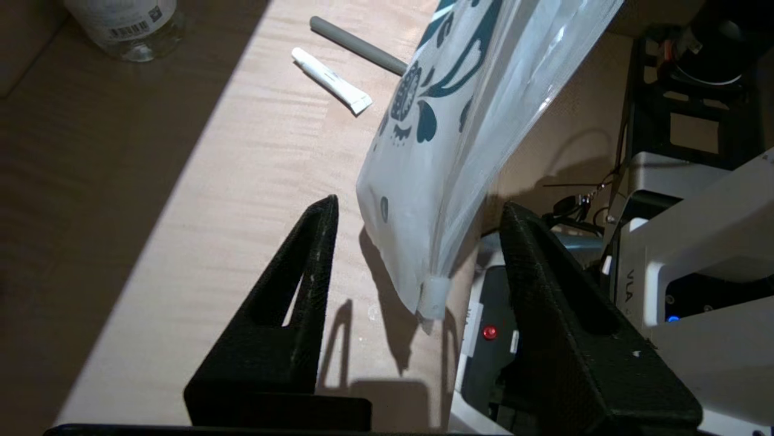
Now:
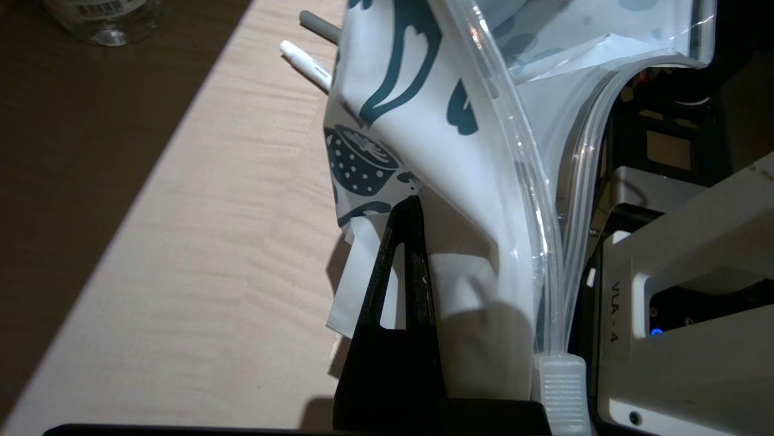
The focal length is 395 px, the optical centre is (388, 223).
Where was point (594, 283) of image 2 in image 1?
[610, 271]
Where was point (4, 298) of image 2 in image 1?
[63, 291]
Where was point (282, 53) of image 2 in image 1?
[293, 60]
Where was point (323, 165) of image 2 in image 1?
[334, 167]
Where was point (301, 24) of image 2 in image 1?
[311, 29]
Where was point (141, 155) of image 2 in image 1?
[170, 162]
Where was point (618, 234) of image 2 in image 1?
[635, 222]
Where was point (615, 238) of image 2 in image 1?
[631, 225]
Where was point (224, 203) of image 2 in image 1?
[243, 204]
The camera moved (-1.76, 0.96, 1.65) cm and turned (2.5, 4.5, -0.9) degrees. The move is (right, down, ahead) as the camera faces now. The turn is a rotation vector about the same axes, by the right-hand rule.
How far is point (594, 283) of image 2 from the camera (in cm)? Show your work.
In image 1: (610, 271)
Lens distortion: small
With the camera's turn undone = (610, 271) rotated by (-2.5, -4.5, 0.9) degrees = (571, 289)
Disparity in x = 571 - 594 = -23 px
Pixels from centre = 571 - 388 = 183 px
Depth = (focal length * move right - pixels from centre * move ahead) / disparity = (395 * (-1.76) - 183 * 1.65) / (-23) = (-695.2 - 301.95) / (-23) = -997.15 / (-23) = 43.4 cm
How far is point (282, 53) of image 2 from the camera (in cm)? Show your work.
In image 1: (293, 60)
Lens distortion: small
With the camera's turn undone = (293, 60) rotated by (-2.5, -4.5, 0.9) degrees = (264, 75)
Disparity in y = 75 - 53 = 22 px
Pixels from centre = 75 - 223 = -148 px
Depth = (focal length * move down - pixels from centre * move ahead) / disparity = (395 * 0.96 - (-148) * 1.65) / 22 = (379.2 - (-244.2)) / 22 = 623.4 / 22 = 28.3 cm
